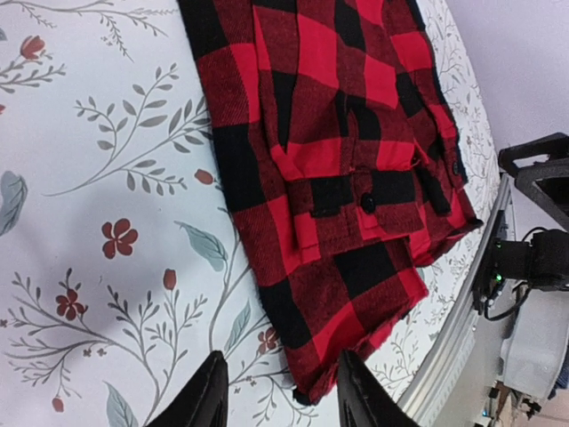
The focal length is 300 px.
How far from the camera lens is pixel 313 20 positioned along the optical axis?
0.486 feet

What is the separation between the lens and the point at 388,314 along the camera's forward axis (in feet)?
0.575

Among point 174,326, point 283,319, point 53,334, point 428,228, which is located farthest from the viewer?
point 428,228

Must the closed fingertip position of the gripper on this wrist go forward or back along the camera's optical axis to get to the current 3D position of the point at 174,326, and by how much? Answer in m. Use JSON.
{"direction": "forward", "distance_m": 0.033}

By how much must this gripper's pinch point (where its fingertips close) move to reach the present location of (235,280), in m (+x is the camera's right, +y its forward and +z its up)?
(-0.023, 0.052, 0.017)

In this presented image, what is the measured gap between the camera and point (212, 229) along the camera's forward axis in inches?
5.47

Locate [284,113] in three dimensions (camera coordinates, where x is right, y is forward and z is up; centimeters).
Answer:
(0.2, 14.9, 4.9)

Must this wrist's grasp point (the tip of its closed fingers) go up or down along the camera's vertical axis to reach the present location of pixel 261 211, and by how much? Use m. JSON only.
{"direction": "up", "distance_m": 0.051}

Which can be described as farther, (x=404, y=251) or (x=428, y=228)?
(x=428, y=228)

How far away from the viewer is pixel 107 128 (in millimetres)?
109

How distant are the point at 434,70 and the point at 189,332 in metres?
0.295

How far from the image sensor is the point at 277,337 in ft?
0.528

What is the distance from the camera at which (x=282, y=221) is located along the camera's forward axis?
14.8 centimetres

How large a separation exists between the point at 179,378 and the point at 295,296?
0.241ft

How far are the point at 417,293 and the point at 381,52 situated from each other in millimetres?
176

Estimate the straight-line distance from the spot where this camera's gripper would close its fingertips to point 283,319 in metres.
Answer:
0.056

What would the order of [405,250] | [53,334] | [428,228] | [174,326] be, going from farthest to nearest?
[428,228] → [405,250] → [174,326] → [53,334]

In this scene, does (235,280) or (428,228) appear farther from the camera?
(428,228)

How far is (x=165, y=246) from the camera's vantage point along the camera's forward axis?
0.125 m

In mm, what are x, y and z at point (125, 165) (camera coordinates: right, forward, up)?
(-66, 115, 18)

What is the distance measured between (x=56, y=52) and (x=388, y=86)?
0.677 ft

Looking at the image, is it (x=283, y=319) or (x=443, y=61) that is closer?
(x=283, y=319)

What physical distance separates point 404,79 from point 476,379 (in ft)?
1.823

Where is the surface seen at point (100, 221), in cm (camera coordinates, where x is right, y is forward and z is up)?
(-7.4, 10.9, -0.5)

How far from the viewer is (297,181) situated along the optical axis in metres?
0.149

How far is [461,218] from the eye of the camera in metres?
0.265

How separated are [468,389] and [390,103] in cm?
52.0
